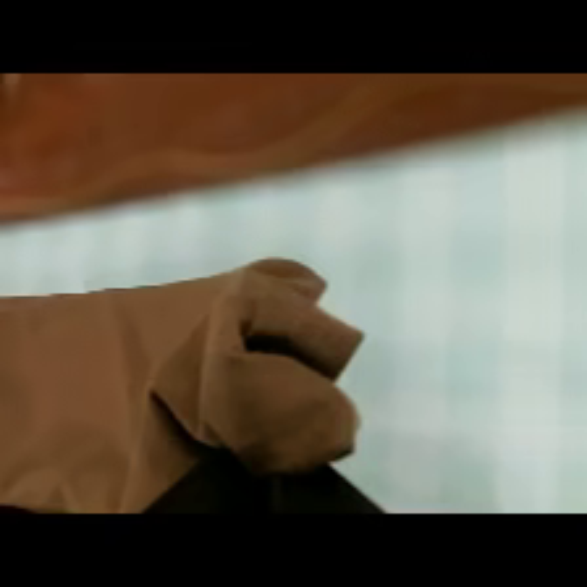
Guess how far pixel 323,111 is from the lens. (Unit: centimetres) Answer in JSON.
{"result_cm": 52.0}
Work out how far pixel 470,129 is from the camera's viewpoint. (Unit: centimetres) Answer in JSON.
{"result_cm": 46.0}
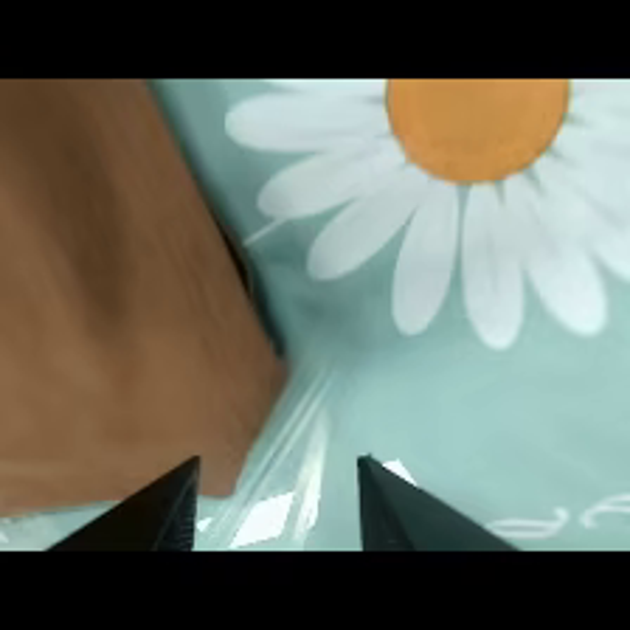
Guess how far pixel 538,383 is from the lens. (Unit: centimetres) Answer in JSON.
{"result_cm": 18.5}
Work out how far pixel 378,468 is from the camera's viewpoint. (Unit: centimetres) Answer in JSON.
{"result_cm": 18.4}
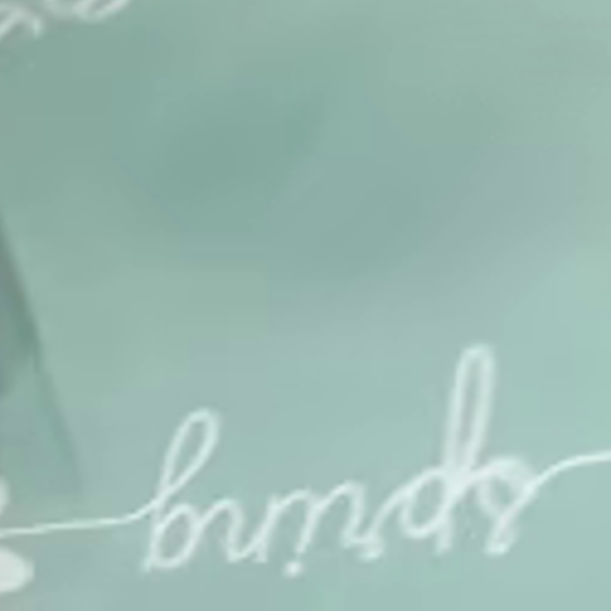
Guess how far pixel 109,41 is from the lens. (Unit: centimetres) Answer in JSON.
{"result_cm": 26.5}
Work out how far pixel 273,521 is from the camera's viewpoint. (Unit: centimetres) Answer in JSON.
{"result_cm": 26.9}
